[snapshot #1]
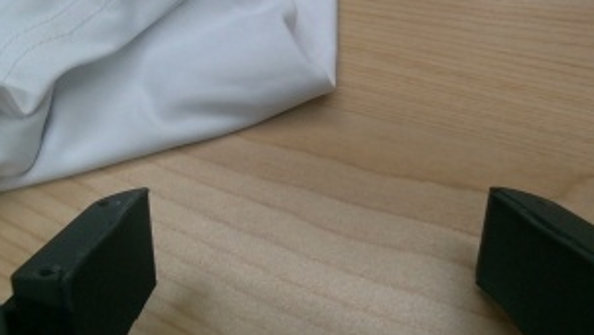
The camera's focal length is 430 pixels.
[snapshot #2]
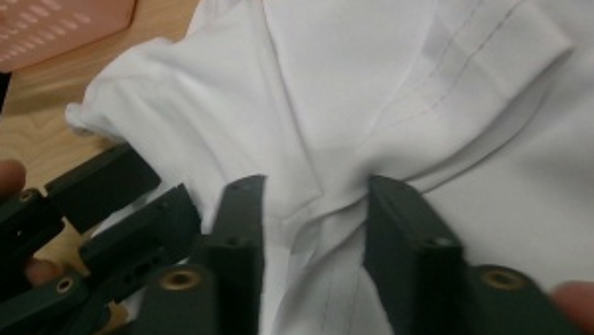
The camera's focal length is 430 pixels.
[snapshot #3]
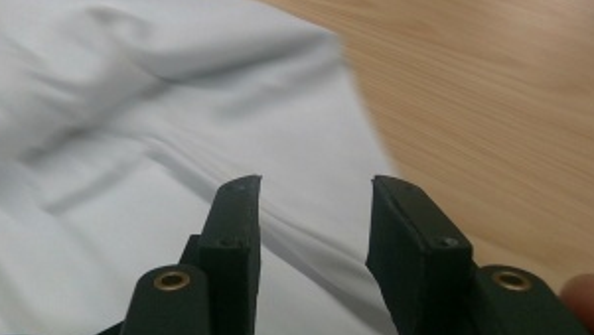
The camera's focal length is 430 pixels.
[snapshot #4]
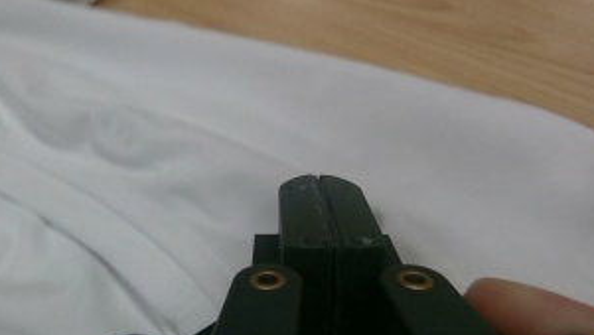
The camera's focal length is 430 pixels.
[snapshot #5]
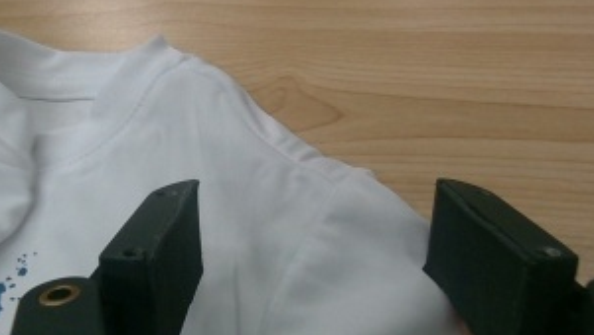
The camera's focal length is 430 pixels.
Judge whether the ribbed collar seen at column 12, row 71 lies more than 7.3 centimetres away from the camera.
yep
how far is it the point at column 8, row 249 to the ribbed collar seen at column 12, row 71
8.2 centimetres
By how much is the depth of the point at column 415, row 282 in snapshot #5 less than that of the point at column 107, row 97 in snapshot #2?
8.5 centimetres
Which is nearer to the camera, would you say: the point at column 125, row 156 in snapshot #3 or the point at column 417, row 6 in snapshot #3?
the point at column 125, row 156 in snapshot #3
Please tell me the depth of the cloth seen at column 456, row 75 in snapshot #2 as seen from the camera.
9.1 centimetres
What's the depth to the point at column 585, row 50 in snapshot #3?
25.0 centimetres
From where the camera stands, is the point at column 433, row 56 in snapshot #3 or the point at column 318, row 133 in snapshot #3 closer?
the point at column 318, row 133 in snapshot #3
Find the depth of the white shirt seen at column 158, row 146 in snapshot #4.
13.2 centimetres
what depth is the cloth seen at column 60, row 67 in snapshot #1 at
12.7 centimetres
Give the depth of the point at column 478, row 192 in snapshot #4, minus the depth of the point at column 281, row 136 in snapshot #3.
-8.8 centimetres
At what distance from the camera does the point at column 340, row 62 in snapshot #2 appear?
11.1 centimetres
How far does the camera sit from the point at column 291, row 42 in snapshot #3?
22.8 centimetres
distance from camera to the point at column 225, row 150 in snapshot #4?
12.9 centimetres
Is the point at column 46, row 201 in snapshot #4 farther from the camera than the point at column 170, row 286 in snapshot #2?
yep
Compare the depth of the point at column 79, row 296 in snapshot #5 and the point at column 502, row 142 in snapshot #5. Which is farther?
the point at column 502, row 142 in snapshot #5
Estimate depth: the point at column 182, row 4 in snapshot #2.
21.0 centimetres
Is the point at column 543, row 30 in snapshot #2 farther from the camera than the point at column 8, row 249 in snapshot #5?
nope
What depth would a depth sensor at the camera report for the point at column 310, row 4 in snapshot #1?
16.1 centimetres
